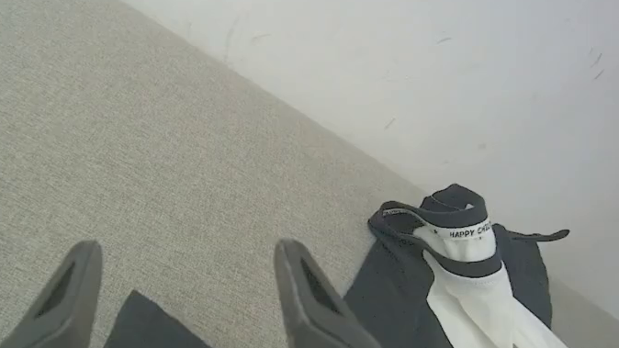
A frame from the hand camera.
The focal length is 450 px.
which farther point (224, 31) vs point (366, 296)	point (224, 31)
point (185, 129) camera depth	38.7cm
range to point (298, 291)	9.1cm
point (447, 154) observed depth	73.4cm
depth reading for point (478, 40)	61.9cm
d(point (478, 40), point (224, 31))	32.2cm
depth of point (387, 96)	67.4cm
